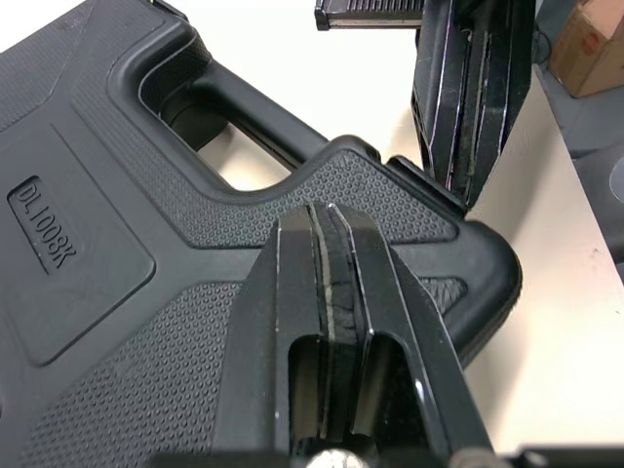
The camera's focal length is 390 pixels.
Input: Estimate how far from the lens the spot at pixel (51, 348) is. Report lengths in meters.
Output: Roughly 0.105 meters.
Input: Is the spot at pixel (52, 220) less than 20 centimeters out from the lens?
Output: Yes.
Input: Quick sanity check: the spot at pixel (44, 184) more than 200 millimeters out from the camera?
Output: No.
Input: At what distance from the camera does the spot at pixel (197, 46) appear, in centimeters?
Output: Roughly 16.9 centimeters.
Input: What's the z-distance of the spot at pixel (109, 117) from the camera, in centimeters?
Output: Roughly 14.6 centimeters.
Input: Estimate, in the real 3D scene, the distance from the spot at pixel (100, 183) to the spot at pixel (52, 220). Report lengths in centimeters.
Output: Roughly 2.0 centimeters.
